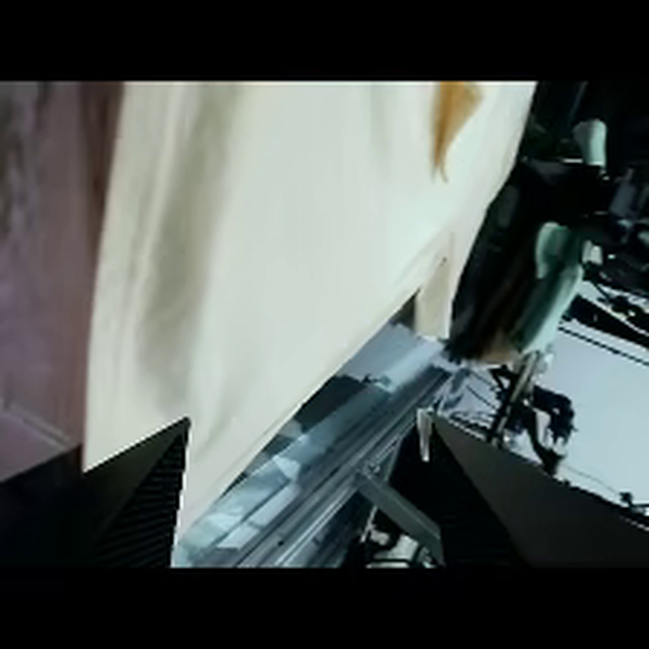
distance camera to the surface at (268, 337) (cm):
37
direct distance the surface at (204, 279)–the surface at (320, 436) (cm):
28
the surface at (204, 279) depth (cm):
29
viewer distance to the surface at (198, 415) (cm):
34
